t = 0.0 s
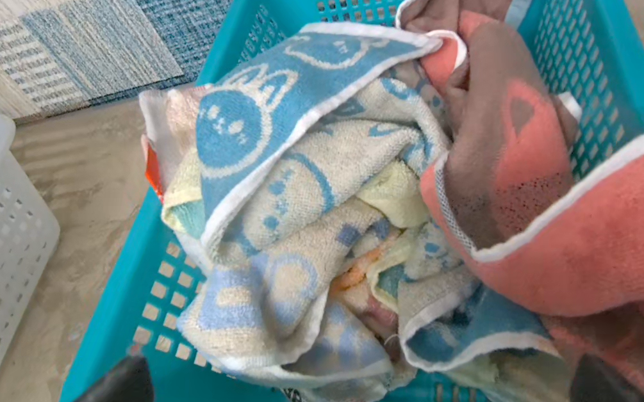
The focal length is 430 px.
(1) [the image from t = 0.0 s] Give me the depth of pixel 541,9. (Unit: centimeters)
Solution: ~30.7 cm.
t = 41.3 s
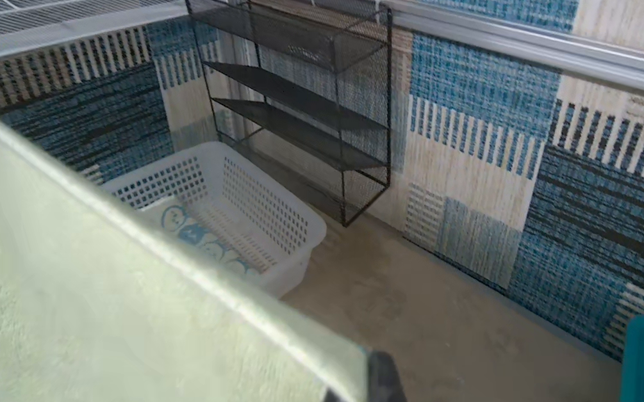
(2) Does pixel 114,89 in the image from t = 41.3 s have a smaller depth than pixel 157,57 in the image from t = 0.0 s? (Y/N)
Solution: N.
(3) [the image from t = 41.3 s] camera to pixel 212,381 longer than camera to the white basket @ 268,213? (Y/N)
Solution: N.
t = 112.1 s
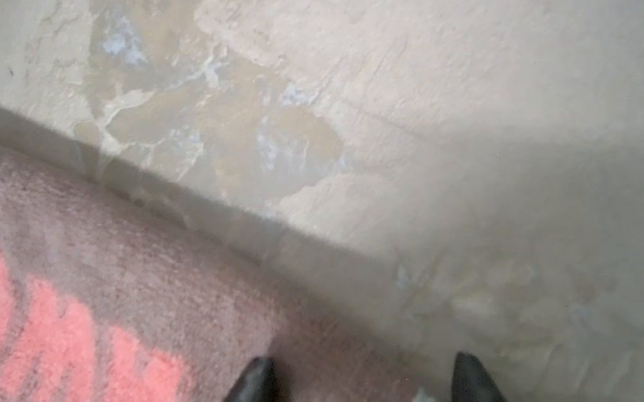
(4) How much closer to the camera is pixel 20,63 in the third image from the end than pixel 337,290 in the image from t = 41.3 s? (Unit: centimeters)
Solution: 19.1 cm.
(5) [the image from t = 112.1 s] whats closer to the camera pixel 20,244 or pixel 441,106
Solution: Pixel 441,106.
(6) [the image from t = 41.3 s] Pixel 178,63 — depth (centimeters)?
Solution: ~84.6 cm.
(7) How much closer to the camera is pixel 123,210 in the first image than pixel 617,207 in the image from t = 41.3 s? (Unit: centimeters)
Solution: 9.6 cm.
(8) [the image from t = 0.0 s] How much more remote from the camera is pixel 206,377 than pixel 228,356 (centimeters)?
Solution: ~5.1 cm.
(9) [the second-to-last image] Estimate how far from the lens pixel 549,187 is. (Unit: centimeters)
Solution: ~56.6 cm.
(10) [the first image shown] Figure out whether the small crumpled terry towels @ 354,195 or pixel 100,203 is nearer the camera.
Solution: The small crumpled terry towels @ 354,195.
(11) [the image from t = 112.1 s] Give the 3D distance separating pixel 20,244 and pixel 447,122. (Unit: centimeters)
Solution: ~13.1 cm.
